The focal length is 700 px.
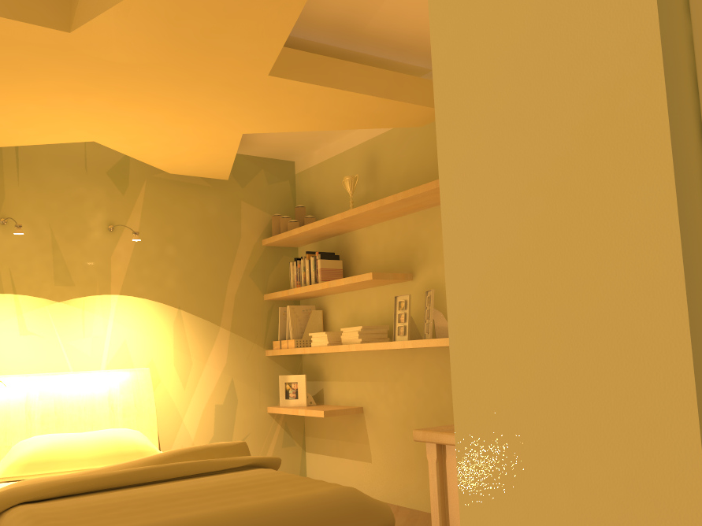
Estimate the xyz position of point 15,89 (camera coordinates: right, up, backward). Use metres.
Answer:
(-1.48, 0.77, -3.13)

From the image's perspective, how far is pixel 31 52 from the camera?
2.78m

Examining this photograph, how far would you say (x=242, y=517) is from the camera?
90.0 inches

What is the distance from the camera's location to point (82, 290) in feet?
14.3

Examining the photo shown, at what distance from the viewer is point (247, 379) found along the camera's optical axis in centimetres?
489

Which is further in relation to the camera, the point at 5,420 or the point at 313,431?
the point at 313,431

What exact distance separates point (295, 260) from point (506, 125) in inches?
159

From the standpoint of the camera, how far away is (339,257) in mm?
4663

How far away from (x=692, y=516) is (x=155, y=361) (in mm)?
4228

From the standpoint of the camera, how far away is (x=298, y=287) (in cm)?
479

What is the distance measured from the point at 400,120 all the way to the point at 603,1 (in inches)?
120

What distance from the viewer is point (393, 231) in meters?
4.31

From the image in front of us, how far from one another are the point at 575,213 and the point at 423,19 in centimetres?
260

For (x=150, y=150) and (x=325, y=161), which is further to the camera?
(x=325, y=161)

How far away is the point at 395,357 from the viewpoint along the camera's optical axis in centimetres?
425

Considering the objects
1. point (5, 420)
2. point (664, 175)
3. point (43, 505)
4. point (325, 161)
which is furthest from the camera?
point (325, 161)

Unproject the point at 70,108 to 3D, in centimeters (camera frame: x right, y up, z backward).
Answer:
(-134, 74, -339)

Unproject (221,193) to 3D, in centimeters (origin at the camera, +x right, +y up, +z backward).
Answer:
(-91, 49, -497)

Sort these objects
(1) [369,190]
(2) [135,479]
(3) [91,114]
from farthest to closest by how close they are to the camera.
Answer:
(1) [369,190] > (3) [91,114] > (2) [135,479]

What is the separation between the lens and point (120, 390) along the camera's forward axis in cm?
428

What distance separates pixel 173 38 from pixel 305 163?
2.54 metres

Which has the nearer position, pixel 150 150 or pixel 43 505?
pixel 43 505

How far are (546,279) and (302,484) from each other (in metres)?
2.11
